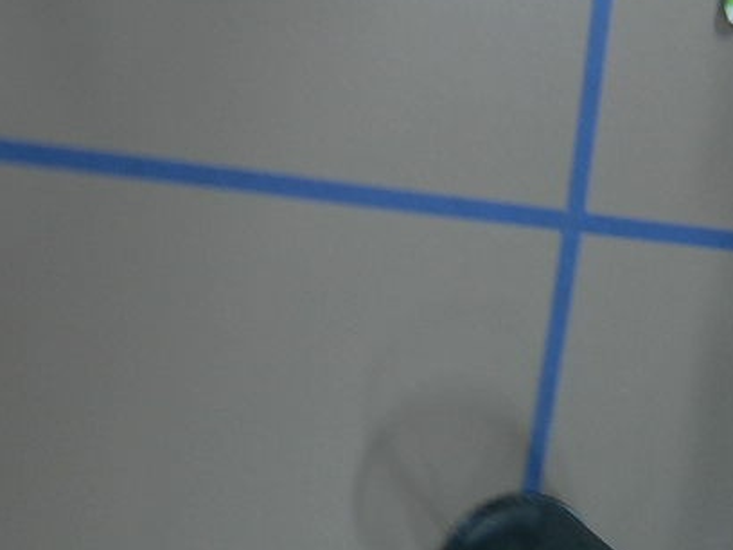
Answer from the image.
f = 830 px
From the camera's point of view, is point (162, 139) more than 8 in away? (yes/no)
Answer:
yes
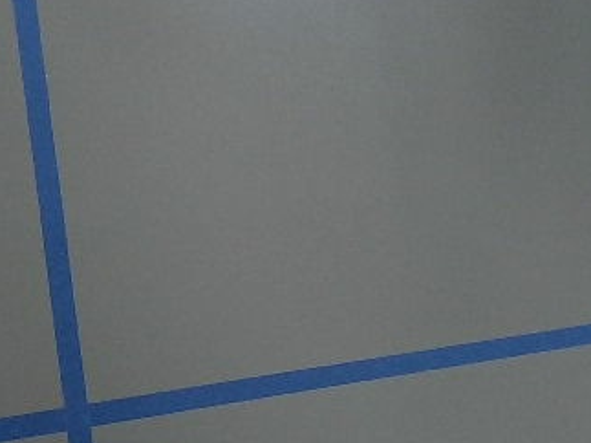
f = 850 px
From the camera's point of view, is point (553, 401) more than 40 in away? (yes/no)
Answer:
no
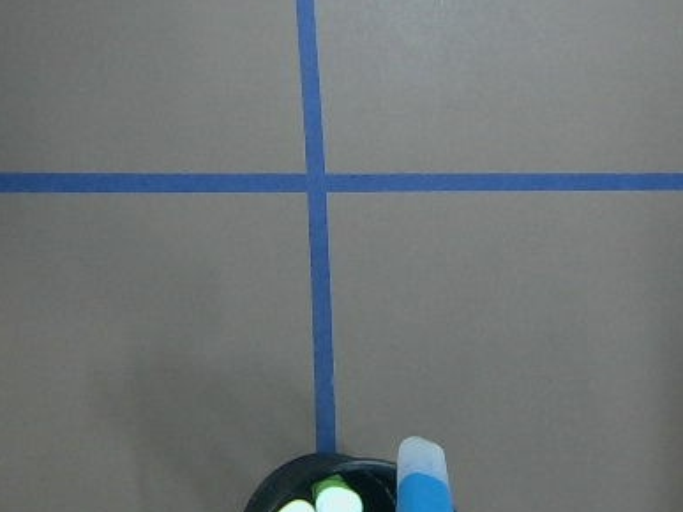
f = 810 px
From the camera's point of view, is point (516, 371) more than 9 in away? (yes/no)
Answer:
yes
